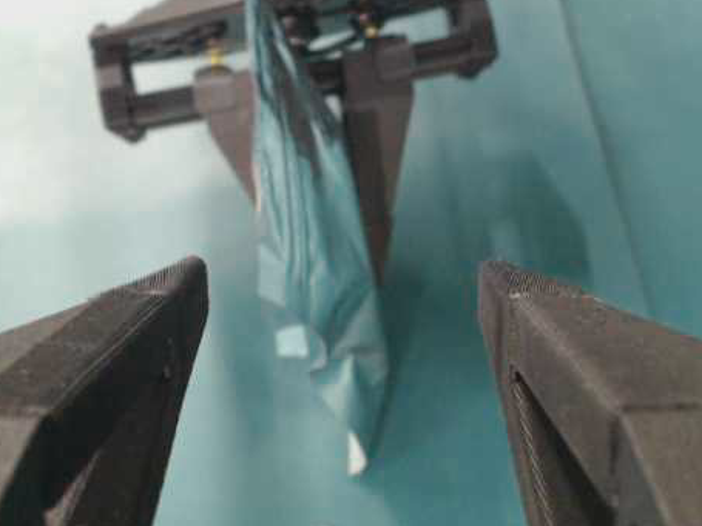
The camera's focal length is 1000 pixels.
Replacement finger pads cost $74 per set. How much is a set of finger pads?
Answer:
A set of finger pads costs $74.
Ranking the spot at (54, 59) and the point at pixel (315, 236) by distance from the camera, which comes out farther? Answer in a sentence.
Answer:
Of the spot at (54, 59) and the point at pixel (315, 236), the more distant from the viewpoint is the spot at (54, 59).
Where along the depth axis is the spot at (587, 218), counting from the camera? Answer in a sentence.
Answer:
The spot at (587, 218) appears at a camera distance of 44.3 cm.
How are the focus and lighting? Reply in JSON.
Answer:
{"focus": "soft, slightly blurry", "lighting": "bright at the upper left"}
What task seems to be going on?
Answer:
Possibly handing over a thin strip between grippers
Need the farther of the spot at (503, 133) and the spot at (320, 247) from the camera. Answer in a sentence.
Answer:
Between the spot at (320, 247) and the spot at (503, 133), the one that lies farther from the camera is the spot at (503, 133).
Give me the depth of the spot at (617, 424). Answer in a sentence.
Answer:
The camera is separated from the spot at (617, 424) by 9.4 cm.
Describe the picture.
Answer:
A dark robot gripper holds a crumpled, shiny teal strip of thin material above a teal surface, with two dark, ridged gripper fingers in the foreground.
